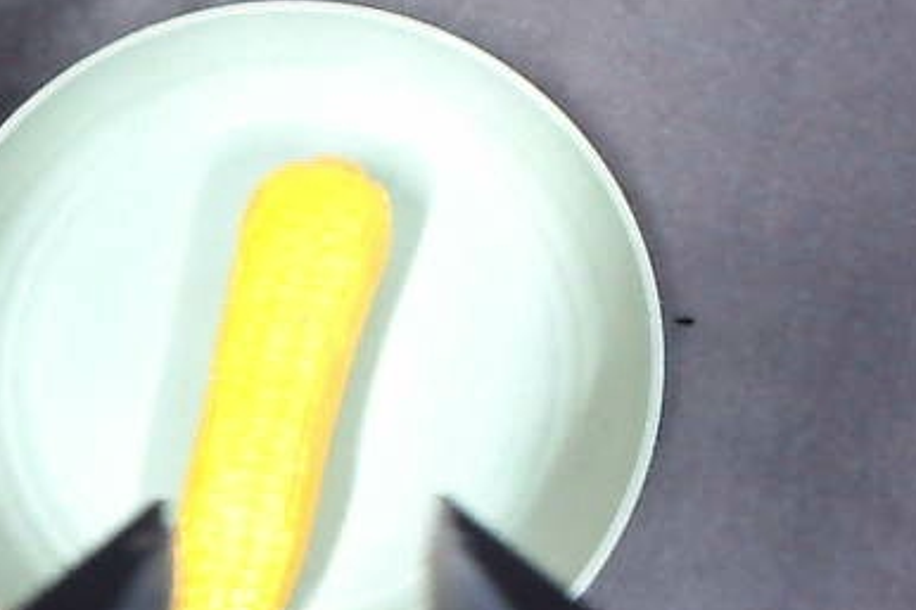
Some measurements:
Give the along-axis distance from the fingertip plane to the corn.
0.119 metres.

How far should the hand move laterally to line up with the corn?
Left: 0.004 metres.

